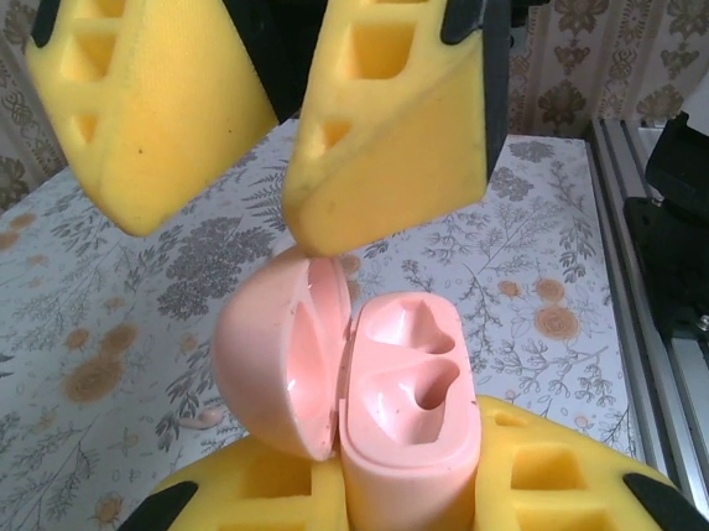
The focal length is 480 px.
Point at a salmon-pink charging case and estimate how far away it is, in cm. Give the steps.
Location: (306, 376)
Edges: (252, 277), (473, 481)
Apparent size = √((473 − 252)² + (481 − 277)²) = 301 px
Actual size ≈ 4.3 cm
Distance from the camera = focal length × actual size ÷ apparent size = 480 × 4.3 ÷ 301 = 6.9 cm
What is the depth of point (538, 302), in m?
0.451
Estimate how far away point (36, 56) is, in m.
0.090
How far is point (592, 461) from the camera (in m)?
0.065
